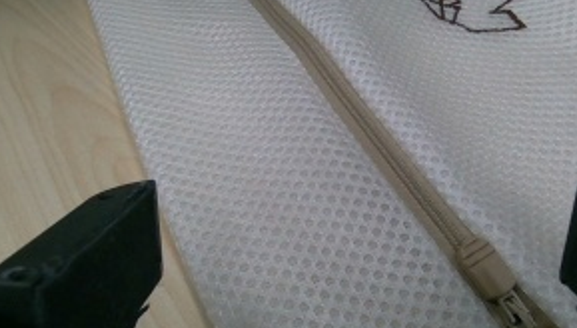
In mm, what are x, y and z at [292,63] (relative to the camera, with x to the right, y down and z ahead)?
(2, -41, 178)

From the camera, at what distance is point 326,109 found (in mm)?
162

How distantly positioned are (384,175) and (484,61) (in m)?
0.069

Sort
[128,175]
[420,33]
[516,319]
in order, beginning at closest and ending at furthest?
[516,319], [128,175], [420,33]

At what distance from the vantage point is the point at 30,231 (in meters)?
0.145

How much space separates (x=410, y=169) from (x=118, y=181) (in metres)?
0.099

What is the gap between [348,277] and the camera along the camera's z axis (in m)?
0.125

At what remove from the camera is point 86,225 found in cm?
7.2

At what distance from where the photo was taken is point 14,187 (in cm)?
15.6

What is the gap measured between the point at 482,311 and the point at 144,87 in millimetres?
146

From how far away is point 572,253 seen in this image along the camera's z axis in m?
0.082

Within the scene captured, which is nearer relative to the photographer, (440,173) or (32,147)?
(440,173)

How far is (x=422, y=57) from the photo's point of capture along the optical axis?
0.173 m

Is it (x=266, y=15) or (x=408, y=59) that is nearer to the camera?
(x=408, y=59)

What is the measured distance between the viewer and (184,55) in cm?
18.7

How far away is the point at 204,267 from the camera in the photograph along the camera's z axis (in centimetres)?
13.2

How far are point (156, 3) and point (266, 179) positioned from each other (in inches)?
4.61

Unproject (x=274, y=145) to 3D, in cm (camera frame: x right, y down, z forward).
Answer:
(-0.5, -0.7, 15.5)

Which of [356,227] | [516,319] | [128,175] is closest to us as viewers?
[516,319]

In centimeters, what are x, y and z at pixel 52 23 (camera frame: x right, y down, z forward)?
(-10.9, -6.6, 20.9)

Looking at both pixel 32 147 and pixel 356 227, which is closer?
pixel 356 227

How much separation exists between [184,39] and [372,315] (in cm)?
14.0
